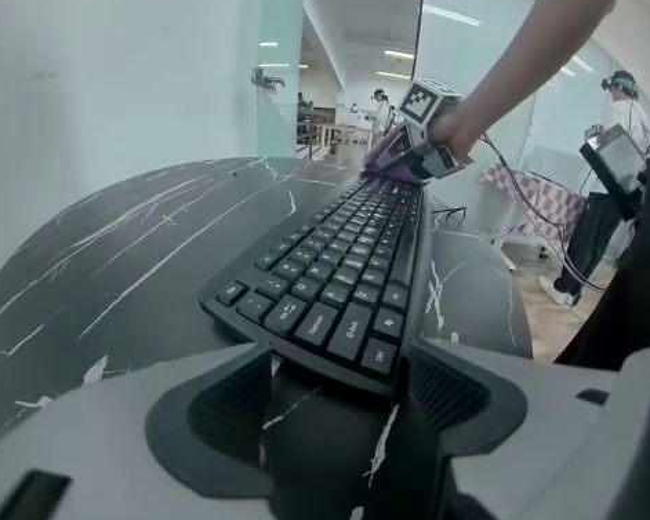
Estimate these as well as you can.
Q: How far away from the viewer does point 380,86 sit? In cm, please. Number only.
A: 327.4
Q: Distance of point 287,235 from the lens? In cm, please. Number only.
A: 18.2
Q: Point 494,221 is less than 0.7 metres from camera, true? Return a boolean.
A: False
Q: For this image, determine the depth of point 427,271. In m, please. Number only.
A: 0.166
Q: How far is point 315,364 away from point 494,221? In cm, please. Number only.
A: 201.6
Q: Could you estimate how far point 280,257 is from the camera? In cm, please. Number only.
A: 15.7
